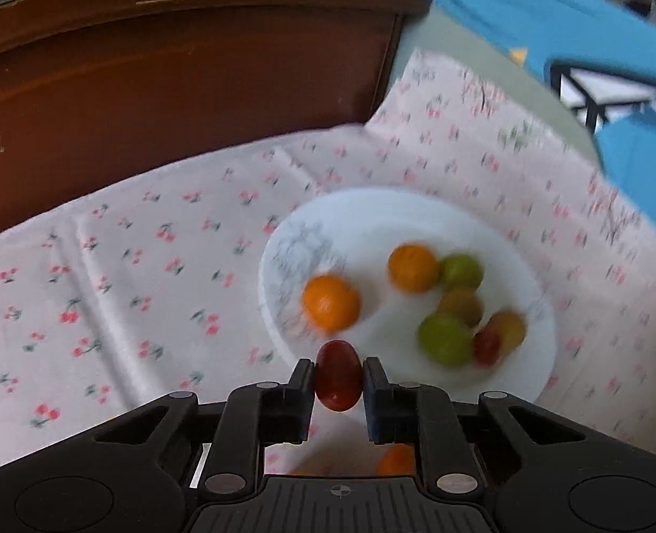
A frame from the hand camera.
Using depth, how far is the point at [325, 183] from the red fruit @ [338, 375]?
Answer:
~0.230 metres
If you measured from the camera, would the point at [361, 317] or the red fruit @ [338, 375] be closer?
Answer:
the red fruit @ [338, 375]
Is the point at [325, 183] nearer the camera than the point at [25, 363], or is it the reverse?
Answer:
the point at [25, 363]
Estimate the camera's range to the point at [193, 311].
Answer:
~0.228 metres
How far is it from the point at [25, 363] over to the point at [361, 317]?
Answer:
~0.212 metres
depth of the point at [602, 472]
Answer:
~0.055 metres
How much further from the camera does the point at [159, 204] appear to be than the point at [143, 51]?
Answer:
~0.054 metres
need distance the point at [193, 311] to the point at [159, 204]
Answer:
~0.103 metres
